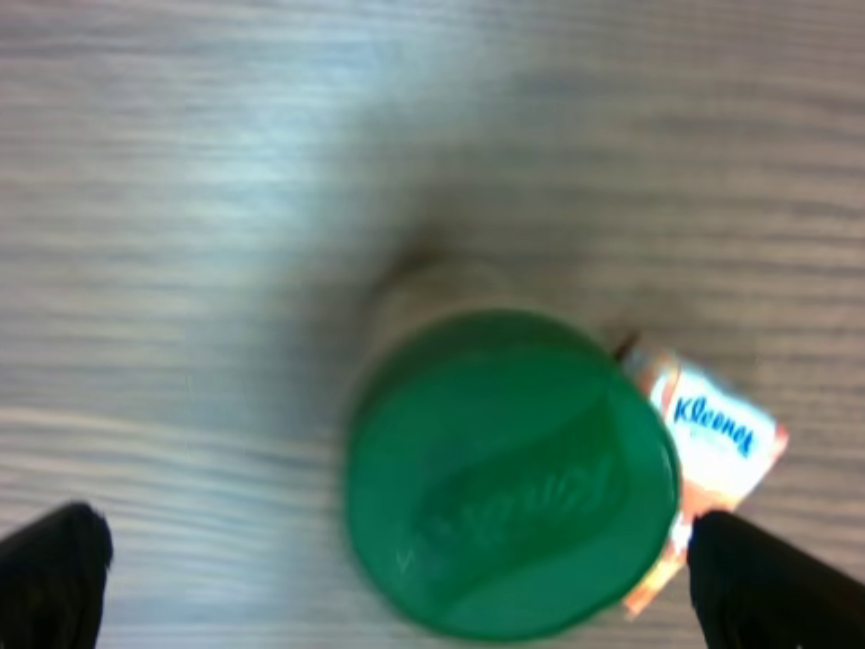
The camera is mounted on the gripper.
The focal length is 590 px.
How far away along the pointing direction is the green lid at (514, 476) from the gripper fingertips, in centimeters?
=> 1.2
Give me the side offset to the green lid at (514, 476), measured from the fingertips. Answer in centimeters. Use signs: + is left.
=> -1.9
